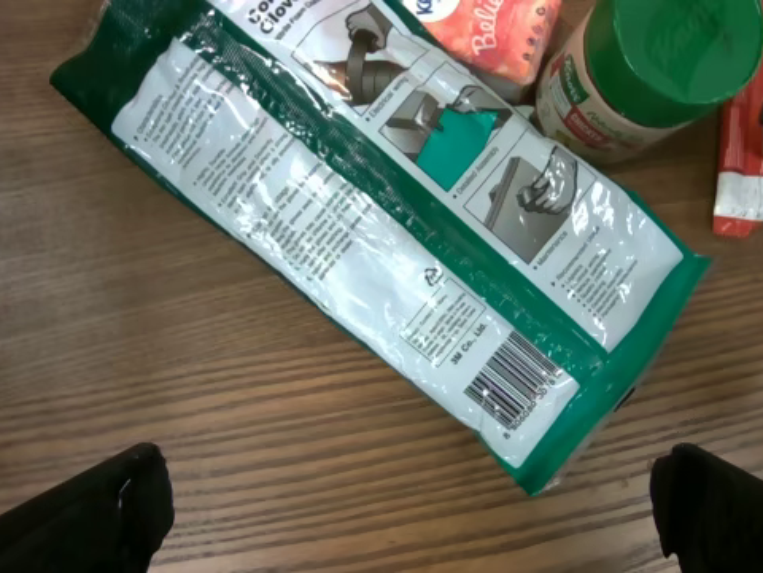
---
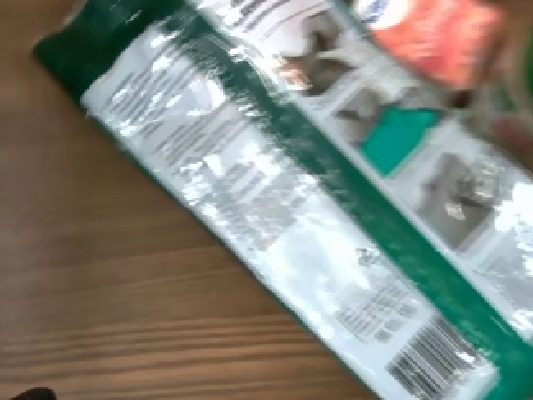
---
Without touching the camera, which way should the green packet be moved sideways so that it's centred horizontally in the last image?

left

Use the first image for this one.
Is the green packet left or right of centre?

right

